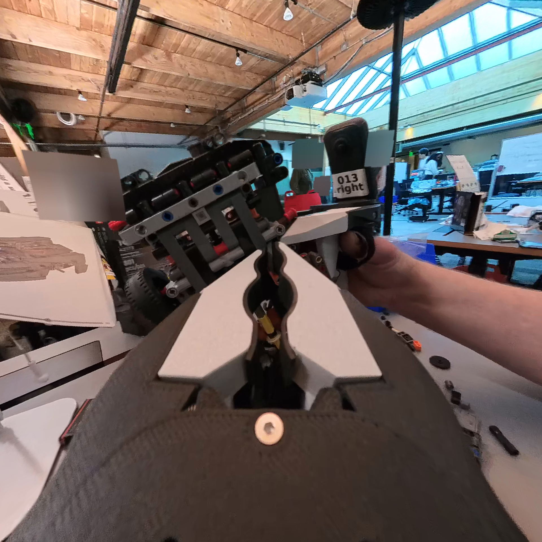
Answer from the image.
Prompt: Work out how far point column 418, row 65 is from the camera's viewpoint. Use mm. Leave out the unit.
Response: 4900

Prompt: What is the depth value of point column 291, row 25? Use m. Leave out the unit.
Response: 3.516

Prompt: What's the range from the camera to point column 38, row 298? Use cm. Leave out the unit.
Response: 24.8

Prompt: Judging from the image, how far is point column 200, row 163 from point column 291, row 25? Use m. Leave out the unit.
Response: 5.051

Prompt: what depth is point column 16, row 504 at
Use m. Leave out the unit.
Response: 0.211

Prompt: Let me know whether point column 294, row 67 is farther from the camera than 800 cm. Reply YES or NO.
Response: NO

